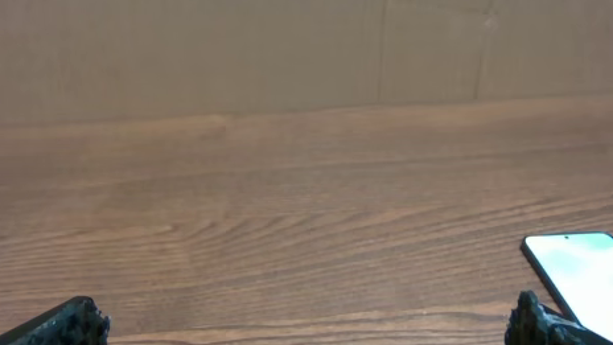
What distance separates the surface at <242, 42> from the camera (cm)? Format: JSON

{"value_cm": 57.2}

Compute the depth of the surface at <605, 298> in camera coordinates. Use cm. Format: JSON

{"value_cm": 29.7}

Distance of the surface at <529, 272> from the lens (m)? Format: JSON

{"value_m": 0.331}

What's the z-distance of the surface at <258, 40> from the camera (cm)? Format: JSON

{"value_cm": 57.2}

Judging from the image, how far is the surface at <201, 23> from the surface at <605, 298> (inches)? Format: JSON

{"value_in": 20.3}

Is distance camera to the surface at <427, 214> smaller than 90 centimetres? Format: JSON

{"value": true}

